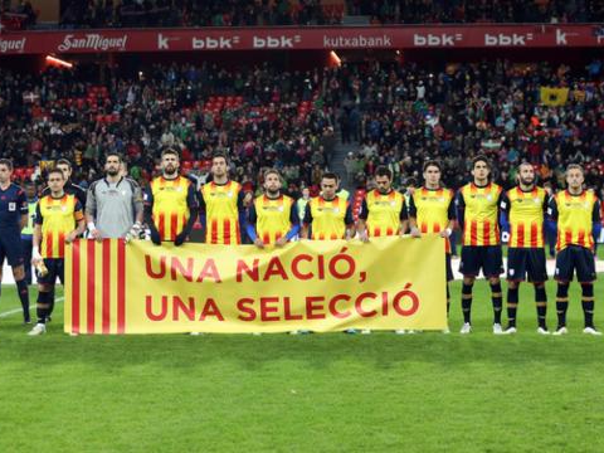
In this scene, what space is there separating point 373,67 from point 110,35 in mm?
11042

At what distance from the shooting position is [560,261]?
12.3m

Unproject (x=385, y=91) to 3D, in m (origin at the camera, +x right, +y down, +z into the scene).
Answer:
(3.25, -5.25, 38.16)

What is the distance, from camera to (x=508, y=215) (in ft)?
40.6

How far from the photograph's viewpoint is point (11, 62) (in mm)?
45809

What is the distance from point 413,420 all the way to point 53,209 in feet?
21.9

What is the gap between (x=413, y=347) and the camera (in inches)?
439

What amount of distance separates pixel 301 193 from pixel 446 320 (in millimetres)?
21135

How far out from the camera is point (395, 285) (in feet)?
38.1

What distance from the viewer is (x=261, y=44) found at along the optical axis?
40319 millimetres

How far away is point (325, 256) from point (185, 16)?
105 feet

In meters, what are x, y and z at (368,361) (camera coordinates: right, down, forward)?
(0.69, 1.41, 10.23)

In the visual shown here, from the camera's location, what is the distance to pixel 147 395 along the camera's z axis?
335 inches

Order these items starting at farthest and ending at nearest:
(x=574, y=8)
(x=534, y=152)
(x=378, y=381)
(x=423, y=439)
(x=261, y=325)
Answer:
(x=574, y=8) → (x=534, y=152) → (x=261, y=325) → (x=378, y=381) → (x=423, y=439)

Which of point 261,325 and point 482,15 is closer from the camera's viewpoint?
point 261,325

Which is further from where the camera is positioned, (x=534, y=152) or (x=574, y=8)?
(x=574, y=8)

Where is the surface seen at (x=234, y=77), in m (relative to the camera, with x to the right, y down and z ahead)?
(-2.81, -6.22, 40.89)

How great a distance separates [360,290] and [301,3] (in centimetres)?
3338

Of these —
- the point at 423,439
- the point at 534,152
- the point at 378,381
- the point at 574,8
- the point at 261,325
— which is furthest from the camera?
the point at 574,8

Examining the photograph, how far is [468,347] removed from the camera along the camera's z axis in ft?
36.4

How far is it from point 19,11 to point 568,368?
124 ft

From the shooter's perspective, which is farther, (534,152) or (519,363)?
(534,152)

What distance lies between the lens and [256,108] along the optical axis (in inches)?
1509
